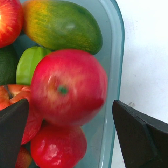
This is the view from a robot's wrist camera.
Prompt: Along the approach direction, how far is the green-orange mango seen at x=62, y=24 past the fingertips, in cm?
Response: Around 7.7 cm

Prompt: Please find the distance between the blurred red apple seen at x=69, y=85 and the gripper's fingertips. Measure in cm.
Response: Around 2.8 cm

